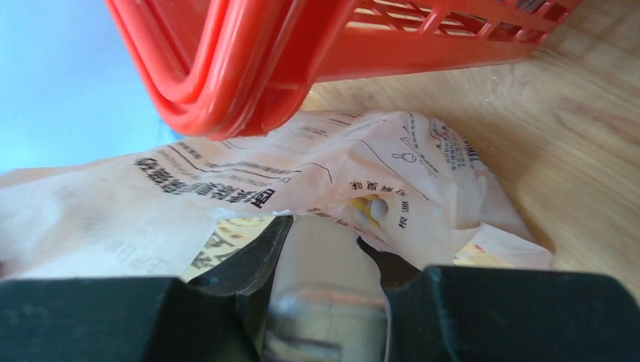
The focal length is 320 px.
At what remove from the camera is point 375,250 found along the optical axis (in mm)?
95

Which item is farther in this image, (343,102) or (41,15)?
(41,15)

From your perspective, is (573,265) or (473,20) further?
(573,265)

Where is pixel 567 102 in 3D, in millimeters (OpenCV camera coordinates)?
(165, -50, 212)

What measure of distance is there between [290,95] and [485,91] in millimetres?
227

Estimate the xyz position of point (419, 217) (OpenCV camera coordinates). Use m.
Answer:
(0.052, 0.019, 0.164)

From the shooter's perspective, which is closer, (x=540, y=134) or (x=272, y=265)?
(x=272, y=265)

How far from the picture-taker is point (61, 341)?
0.030 meters

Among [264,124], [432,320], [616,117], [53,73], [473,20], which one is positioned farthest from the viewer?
[53,73]

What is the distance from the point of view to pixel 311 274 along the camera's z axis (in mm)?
79

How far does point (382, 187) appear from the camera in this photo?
0.516 ft

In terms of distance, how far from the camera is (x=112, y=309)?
3.2cm

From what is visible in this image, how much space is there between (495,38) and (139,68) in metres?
0.151

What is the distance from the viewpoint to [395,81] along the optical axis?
30.2 centimetres

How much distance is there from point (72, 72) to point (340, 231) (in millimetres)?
650

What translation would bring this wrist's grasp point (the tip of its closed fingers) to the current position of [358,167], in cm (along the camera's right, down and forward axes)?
(2.6, -2.4, 1.0)

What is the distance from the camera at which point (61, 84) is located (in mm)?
553

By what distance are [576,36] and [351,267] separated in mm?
228

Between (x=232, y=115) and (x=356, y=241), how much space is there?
5.9 centimetres

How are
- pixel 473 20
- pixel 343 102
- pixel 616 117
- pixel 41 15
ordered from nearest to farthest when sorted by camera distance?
pixel 473 20, pixel 616 117, pixel 343 102, pixel 41 15

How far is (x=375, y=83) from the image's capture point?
1.046ft

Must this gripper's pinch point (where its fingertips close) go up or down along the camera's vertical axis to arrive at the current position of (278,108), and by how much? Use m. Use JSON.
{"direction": "up", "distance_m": 0.034}

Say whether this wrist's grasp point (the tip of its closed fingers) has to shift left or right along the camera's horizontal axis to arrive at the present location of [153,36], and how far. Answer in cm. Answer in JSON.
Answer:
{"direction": "left", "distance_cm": 3.4}

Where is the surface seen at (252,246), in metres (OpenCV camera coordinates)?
(-0.020, 0.021, 0.098)

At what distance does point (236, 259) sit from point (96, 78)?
64.6cm

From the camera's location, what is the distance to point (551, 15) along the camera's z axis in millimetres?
178

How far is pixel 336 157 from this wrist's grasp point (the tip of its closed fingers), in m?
0.035
